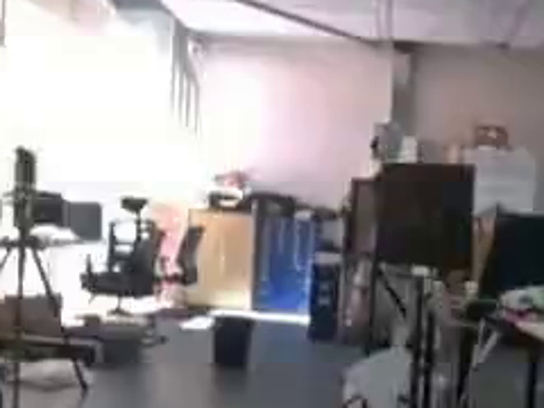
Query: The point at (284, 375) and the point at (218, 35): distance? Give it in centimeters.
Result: About 360.8 centimeters.
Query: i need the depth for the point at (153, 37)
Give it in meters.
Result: About 7.356 meters from the camera.
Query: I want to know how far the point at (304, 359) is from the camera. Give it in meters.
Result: 5.700 meters or so.
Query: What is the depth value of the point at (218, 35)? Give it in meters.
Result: The camera is 7.426 meters from the point at (218, 35).
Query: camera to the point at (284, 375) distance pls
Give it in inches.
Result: It's about 199.9 inches away.
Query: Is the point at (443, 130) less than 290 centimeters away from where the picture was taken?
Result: nope
